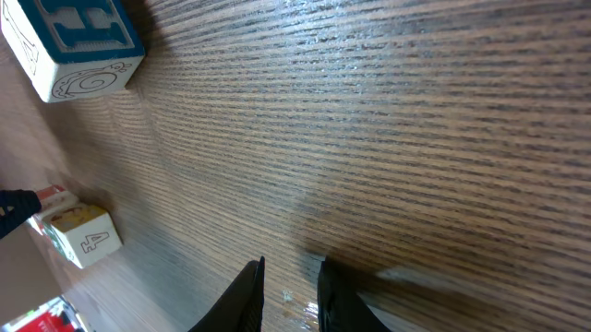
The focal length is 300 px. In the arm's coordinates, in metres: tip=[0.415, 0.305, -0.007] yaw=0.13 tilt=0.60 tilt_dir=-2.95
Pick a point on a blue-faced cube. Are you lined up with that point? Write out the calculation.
Blue-faced cube: at (74, 41)
Spot straight below the gripper: (305, 260)
Offset right in the image ≈ -0.074 m
Offset up in the image ≈ 0.066 m
Image right, in the arm's axes = (cos(yaw), sin(yaw)) = (cos(0.13), sin(0.13)) = (0.992, 0.130)
Image up, in the arm's axes = (-sin(yaw), cos(yaw)) = (-0.130, 0.992)
Move = offset right · image right + offset up · image up = -0.074 · (0.992, 0.130) + 0.066 · (-0.130, 0.992) = (-0.082, 0.056) m
Goal = tip + move = (0.415, 0.305) + (-0.082, 0.056) = (0.333, 0.361) m
Length of the move = √((-0.082)² + 0.056²) = 0.099 m
Lined up (within 0.02 m)? 0.099 ≥ 0.02, so no
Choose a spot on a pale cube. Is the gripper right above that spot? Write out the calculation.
Pale cube: at (85, 236)
Spot straight below the gripper: (305, 260)
Offset right in the image ≈ -0.168 m
Offset up in the image ≈ -0.062 m, after correcting for the viewing angle (in raw pixels, the point is above the landing spot)
Image right, in the arm's axes = (cos(yaw), sin(yaw)) = (cos(0.13), sin(0.13)) = (0.992, 0.130)
Image up, in the arm's axes = (-sin(yaw), cos(yaw)) = (-0.130, 0.992)
Move = offset right · image right + offset up · image up = -0.168 · (0.992, 0.130) + (-0.062) · (-0.130, 0.992) = (-0.159, -0.083) m
Goal = tip + move = (0.415, 0.305) + (-0.159, -0.083) = (0.256, 0.222) m
Length of the move = √((-0.159)² + (-0.083)²) = 0.179 m
Lined up (within 0.02 m)? 0.179 ≥ 0.02, so no
